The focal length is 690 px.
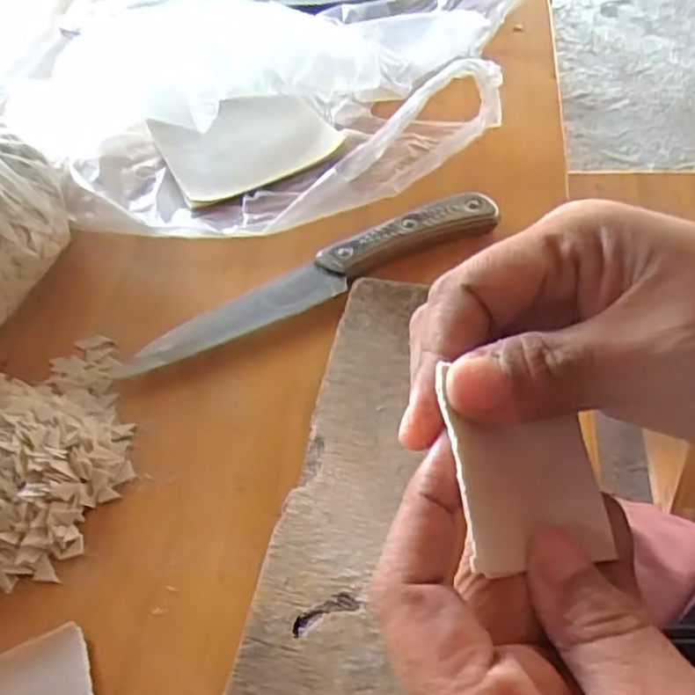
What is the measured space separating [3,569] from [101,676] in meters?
0.060

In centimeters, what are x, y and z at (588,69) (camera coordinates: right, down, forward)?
(67.1, -77.1, 191.6)

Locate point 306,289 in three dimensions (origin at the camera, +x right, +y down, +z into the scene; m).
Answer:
(-0.020, -0.029, 0.343)

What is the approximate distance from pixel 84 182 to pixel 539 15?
34.2cm

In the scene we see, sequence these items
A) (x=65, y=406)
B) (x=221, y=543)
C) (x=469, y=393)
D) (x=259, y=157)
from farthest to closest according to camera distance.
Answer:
(x=259, y=157), (x=65, y=406), (x=221, y=543), (x=469, y=393)

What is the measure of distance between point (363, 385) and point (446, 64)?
22.8 centimetres

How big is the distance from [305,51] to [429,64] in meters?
0.089

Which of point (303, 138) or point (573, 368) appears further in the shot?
point (303, 138)

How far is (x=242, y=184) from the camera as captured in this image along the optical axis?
0.406m

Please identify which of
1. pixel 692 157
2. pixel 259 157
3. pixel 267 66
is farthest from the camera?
pixel 692 157

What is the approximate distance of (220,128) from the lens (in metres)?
0.435

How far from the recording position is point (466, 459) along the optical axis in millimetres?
162

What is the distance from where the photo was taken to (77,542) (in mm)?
273

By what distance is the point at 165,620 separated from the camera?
0.253m

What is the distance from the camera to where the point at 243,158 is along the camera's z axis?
1.392 ft

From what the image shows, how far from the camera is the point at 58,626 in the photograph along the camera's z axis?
25.1 cm

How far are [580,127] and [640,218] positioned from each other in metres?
1.697

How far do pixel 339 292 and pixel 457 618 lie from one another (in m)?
0.215

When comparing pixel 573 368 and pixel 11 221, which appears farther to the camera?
pixel 11 221

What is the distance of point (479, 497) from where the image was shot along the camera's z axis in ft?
0.529

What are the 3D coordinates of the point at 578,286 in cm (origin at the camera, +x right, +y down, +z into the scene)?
(6.2, -1.6, 18.5)

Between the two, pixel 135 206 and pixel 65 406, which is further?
pixel 135 206

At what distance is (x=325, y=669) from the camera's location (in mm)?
225
